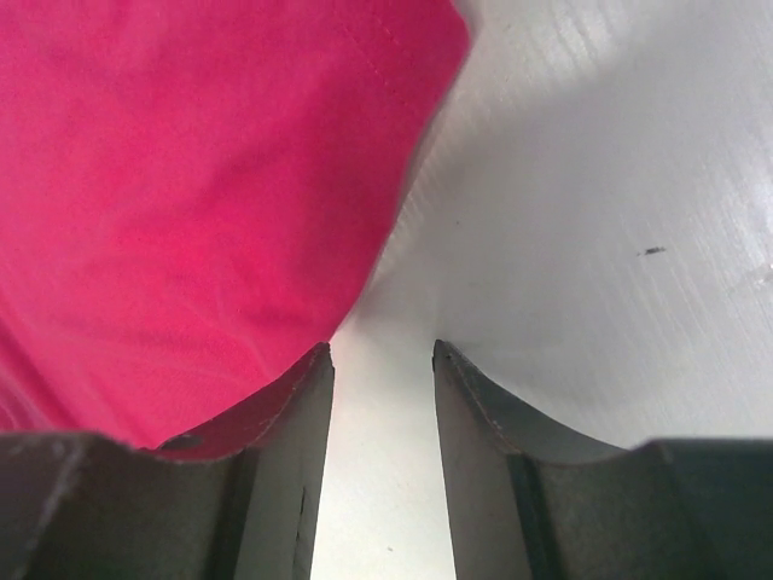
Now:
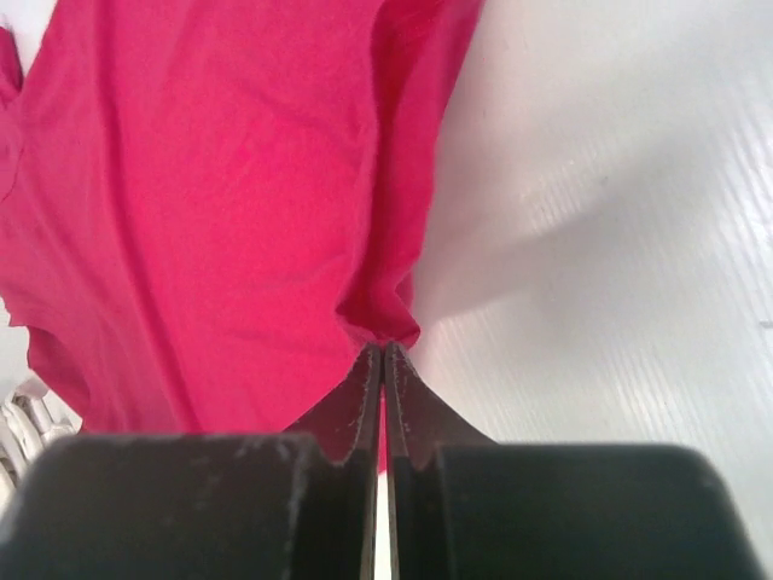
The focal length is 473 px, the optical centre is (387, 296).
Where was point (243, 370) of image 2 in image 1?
[85, 361]
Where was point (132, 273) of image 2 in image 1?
out of view
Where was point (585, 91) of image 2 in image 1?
out of view
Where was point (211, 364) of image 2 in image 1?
[57, 356]
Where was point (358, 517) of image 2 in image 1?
on the gripper
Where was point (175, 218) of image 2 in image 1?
out of view
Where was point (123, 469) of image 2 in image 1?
on the gripper
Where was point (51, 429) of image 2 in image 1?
out of view
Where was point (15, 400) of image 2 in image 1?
out of view
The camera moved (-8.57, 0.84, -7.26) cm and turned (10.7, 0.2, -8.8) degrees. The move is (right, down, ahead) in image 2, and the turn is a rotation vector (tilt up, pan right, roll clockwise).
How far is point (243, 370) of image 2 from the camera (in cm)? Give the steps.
Same point in image 1: (85, 361)
Lens distortion: small
Without the rotation = (85, 361) rotated by (-10.7, -0.2, 8.8) degrees = (59, 404)
Shift in x = 59 - 243 = -184 px
Pixels from centre = 59 - 387 = -328 px
Depth = (focal length * move right - pixels from centre * move ahead) / shift = (473 * (-8.57) - (-328) * (-7.26)) / (-184) = (-4053.61 - 2381.28) / (-184) = -6434.89 / (-184) = 35.0 cm
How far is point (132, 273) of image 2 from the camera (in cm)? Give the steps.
Same point in image 1: out of view, so can't triangulate
Estimated depth ~ 37.6 cm
